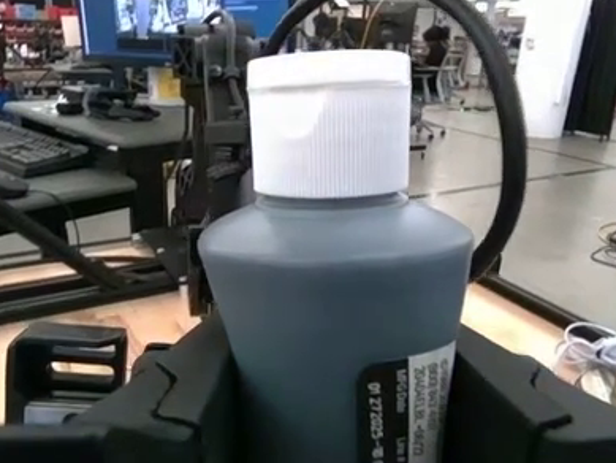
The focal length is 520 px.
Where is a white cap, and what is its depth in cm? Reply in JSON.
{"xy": [330, 95], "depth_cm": 7.5}
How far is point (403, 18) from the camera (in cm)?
486.4
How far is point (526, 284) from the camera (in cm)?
276.7
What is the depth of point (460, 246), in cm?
7.7
